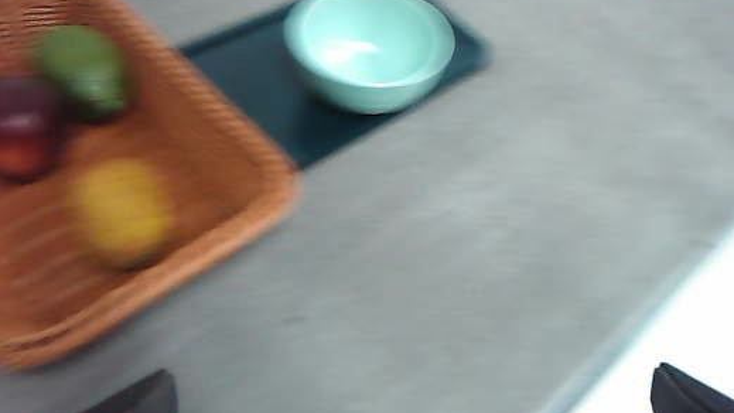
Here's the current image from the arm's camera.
Q: Can the hand, opened 0.023 metres, get around the green fruit located at <77, 55>?
Options: No | Yes
A: No
Q: Distance of the wicker basket located at <36, 299> from the lens?
Options: 0.257 metres | 0.391 metres
A: 0.391 metres
Q: How long is it, the green fruit located at <77, 55>?
Options: 0.019 metres | 0.073 metres | 0.037 metres | 0.145 metres
A: 0.073 metres
